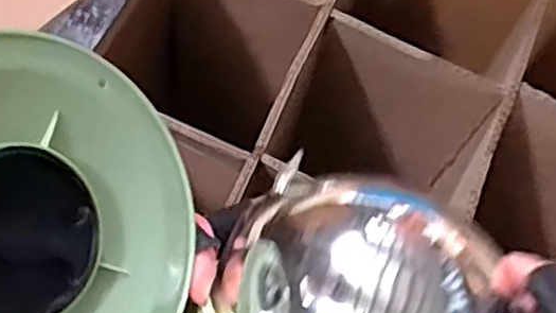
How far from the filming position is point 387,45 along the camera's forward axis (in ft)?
1.927

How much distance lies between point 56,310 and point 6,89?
90 mm

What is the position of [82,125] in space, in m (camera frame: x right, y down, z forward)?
(-0.082, -0.013, 0.295)

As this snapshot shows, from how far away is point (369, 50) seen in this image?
1.967 ft

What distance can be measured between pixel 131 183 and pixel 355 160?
0.403 metres

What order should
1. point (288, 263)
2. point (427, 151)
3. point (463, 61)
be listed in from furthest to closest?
point (463, 61)
point (427, 151)
point (288, 263)

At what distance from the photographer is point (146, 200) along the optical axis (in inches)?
12.28

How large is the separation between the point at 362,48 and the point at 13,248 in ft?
1.285

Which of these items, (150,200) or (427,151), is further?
(427,151)

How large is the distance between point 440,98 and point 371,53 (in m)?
0.065

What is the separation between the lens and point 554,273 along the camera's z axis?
301 millimetres

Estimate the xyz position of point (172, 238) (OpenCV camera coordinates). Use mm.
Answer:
(-47, 36, 315)

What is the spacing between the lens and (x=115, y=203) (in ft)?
1.001

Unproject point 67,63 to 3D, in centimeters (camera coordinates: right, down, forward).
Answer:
(-8.6, -3.8, 28.6)

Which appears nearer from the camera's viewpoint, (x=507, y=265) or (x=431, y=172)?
(x=507, y=265)

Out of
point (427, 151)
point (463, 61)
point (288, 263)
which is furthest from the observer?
point (463, 61)

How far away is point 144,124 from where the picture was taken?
310mm

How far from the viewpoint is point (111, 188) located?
11.98 inches

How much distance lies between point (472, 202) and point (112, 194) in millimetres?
293

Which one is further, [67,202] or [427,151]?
[427,151]

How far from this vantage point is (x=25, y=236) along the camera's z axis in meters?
0.273

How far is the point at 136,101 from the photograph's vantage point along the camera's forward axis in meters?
0.307
